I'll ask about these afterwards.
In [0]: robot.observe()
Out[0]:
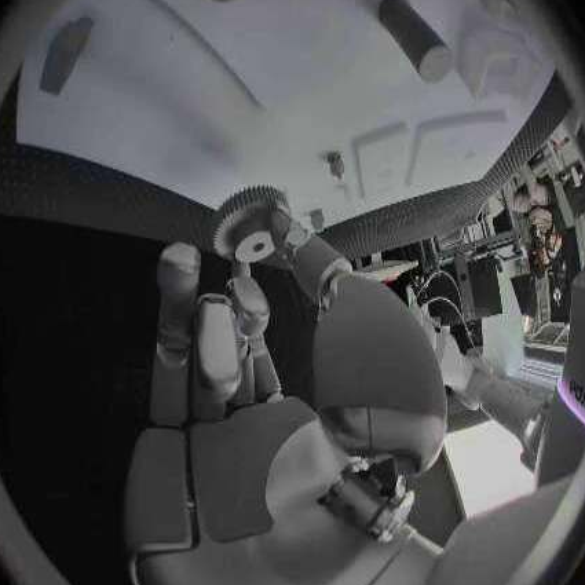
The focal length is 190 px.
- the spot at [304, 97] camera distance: 9.6 centimetres.
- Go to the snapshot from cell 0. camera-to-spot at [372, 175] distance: 18.7 centimetres.
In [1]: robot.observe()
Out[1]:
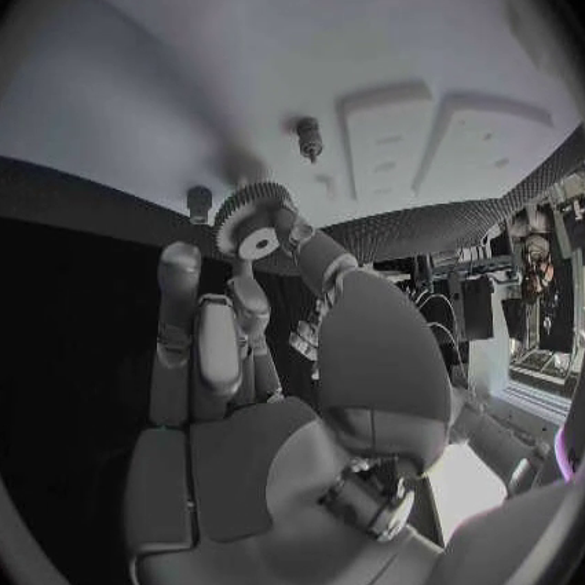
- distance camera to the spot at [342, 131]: 9.9 centimetres.
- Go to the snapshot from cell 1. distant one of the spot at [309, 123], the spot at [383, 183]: The spot at [383, 183].
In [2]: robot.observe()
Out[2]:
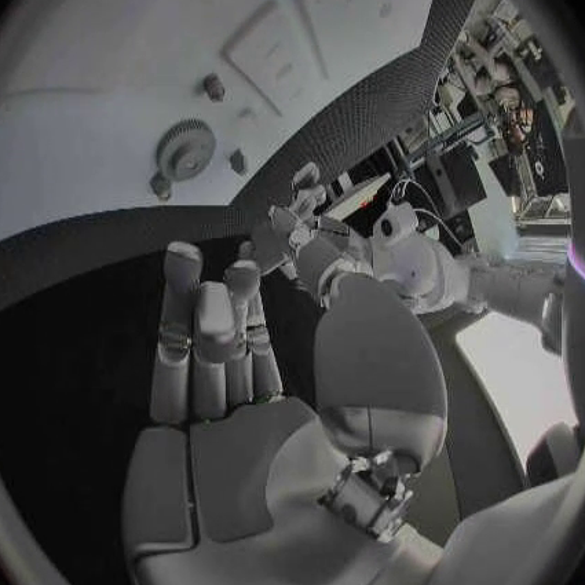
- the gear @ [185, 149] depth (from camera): 13.4 centimetres.
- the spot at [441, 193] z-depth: 87.7 centimetres.
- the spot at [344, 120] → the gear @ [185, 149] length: 28.8 centimetres.
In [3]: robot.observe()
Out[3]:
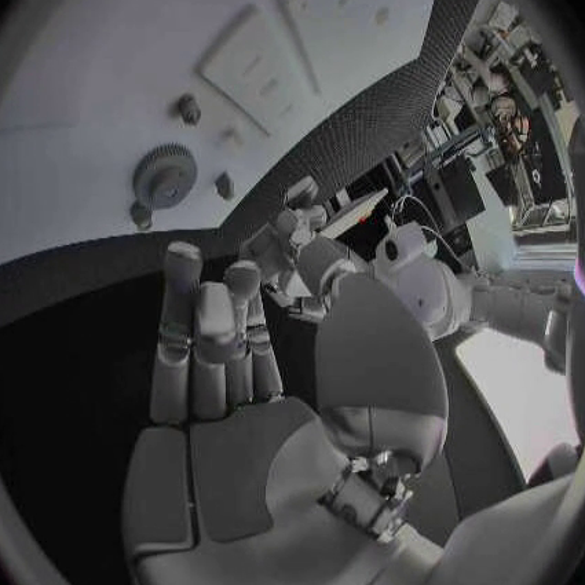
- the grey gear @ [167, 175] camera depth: 12.4 centimetres.
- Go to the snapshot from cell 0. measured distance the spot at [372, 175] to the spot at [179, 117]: 19.4 centimetres.
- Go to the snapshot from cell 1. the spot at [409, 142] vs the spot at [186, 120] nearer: The spot at [186, 120].
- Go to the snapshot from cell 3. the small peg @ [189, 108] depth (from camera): 9.1 centimetres.
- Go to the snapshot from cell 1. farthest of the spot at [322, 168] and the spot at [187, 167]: The spot at [322, 168].
